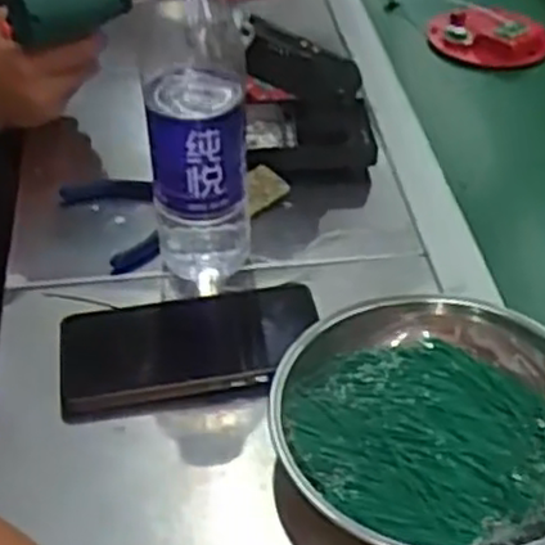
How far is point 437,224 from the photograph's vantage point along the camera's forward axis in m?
0.745

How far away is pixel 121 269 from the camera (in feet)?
2.101

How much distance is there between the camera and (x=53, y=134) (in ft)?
2.684

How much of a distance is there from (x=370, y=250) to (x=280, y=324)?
4.58 inches

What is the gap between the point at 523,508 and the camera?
1.530ft

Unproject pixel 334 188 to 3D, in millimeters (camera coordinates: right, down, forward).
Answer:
(52, -70, 741)

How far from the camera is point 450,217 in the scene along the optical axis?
2.414 ft

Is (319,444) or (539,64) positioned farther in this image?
(539,64)

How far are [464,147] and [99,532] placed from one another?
65.0cm

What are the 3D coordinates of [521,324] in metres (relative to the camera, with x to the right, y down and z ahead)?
(0.151, 0.032, 0.530)

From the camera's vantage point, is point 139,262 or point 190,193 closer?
point 190,193

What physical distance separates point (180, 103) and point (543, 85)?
0.443m

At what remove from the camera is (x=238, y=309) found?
0.588 meters

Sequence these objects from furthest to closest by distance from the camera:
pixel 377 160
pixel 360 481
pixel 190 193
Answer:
1. pixel 377 160
2. pixel 190 193
3. pixel 360 481

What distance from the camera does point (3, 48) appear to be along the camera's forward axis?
739mm

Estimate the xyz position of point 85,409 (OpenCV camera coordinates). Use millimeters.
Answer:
(-113, 83, 533)

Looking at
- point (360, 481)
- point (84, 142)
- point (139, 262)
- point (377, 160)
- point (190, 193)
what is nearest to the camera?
point (360, 481)

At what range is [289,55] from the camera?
696 millimetres

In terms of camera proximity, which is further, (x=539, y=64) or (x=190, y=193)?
(x=539, y=64)

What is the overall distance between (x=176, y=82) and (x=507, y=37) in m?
0.455

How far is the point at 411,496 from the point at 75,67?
19.15 inches

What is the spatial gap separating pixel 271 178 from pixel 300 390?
0.741 feet

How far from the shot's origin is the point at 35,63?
0.744 metres
